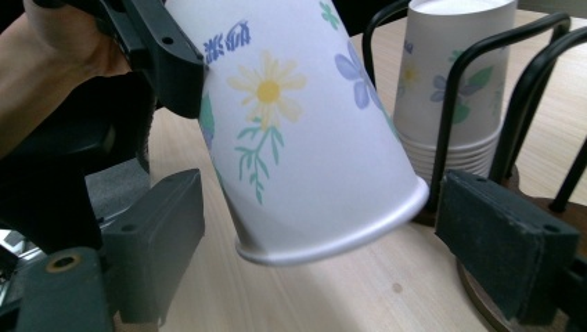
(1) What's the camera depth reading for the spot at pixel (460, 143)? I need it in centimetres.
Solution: Approximately 18.7 centimetres.
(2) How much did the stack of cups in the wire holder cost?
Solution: I can't tell from the photo.
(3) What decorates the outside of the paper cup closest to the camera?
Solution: It has a printed floral pattern with yellow and purple-blue flowers and green leaves.
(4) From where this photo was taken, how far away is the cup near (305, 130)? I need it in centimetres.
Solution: Approximately 8.8 centimetres.
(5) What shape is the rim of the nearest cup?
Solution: Round, with a rolled edge
